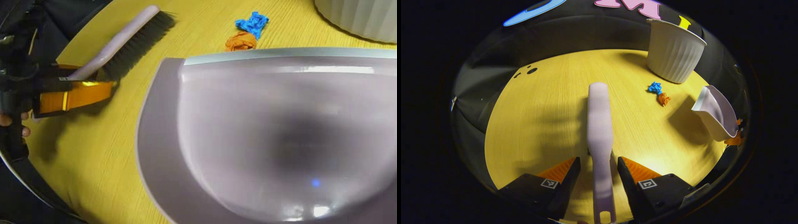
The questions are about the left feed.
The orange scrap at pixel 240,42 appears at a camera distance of 25.5 cm.
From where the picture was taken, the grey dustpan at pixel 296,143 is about 14.5 cm away.
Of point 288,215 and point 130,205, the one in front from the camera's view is point 288,215.
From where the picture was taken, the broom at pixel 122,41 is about 29.8 cm away.
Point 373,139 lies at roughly 11.8 cm from the camera.
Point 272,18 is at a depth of 28.3 cm.
